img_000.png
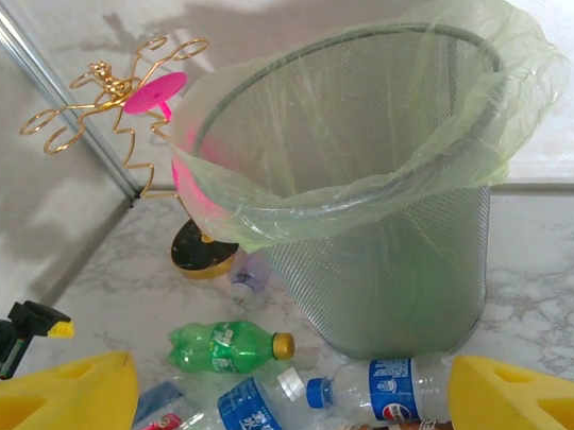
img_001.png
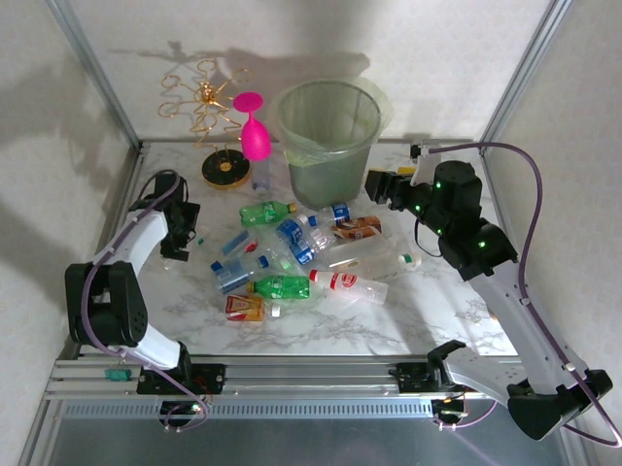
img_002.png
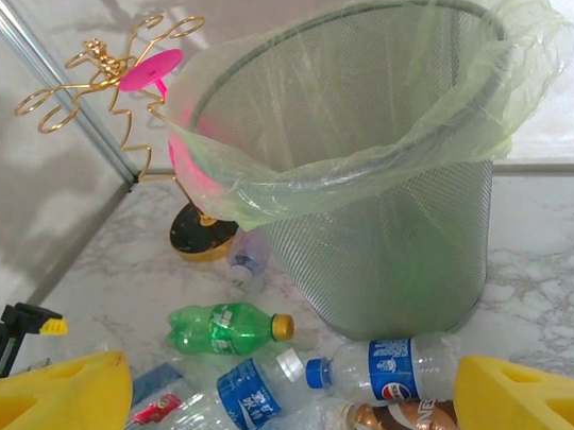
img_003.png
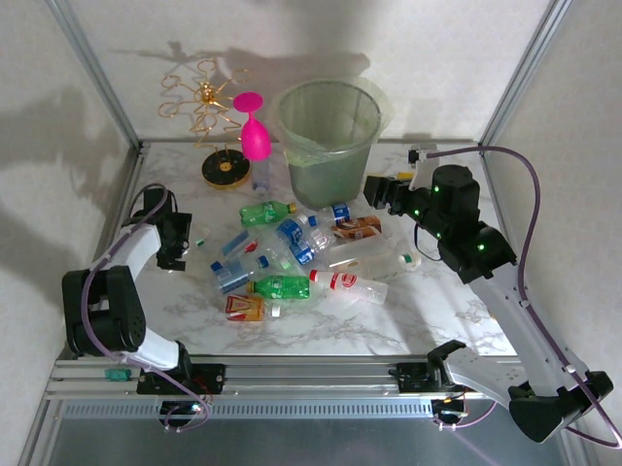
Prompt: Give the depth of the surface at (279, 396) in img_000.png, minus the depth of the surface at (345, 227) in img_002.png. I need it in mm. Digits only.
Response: 138

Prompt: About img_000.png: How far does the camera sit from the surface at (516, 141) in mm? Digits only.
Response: 281

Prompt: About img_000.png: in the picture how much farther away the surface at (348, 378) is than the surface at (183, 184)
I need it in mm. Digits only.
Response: 91

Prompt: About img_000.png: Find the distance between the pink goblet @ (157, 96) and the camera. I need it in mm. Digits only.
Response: 441

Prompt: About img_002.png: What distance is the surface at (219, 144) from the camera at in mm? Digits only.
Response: 304

